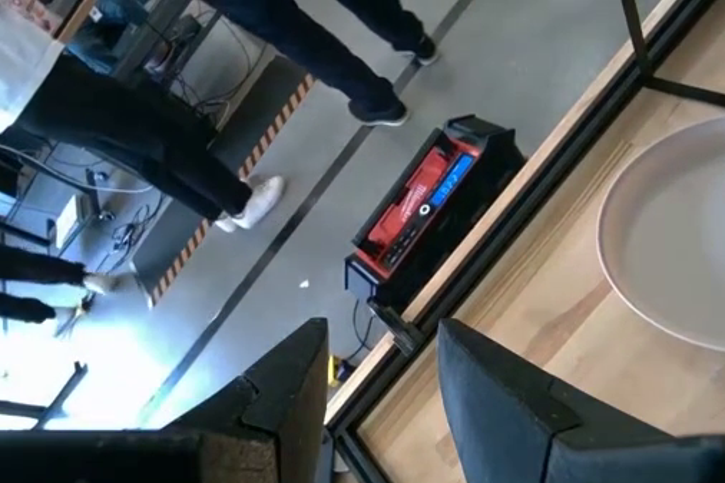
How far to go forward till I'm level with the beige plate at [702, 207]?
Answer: 256 millimeters.
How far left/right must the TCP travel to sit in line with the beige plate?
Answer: Right 267 millimeters.
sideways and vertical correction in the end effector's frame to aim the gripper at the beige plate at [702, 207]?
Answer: Right 267 millimeters, then down 29 millimeters.
